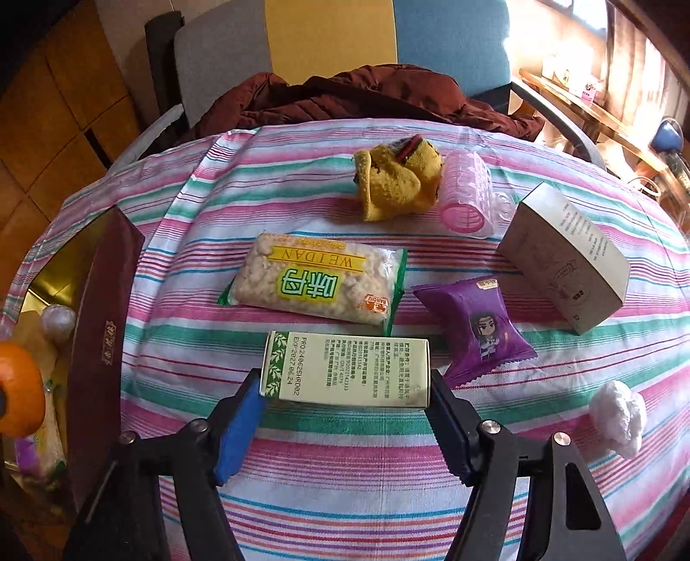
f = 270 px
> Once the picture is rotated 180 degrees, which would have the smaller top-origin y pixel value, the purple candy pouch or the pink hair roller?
The purple candy pouch.
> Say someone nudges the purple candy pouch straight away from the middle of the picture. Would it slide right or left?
Right.
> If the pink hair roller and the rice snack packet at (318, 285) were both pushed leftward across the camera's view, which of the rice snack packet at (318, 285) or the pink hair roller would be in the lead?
The rice snack packet.
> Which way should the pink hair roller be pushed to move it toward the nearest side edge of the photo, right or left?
Right.
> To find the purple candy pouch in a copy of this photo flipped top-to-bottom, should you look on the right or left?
Right.
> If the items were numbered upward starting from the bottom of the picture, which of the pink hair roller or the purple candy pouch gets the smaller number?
The purple candy pouch.
